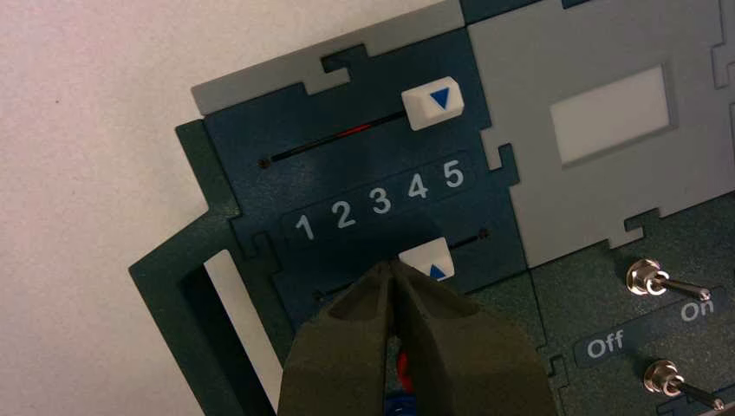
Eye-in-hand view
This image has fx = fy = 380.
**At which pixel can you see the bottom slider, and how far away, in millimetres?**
column 426, row 258, 145 millimeters

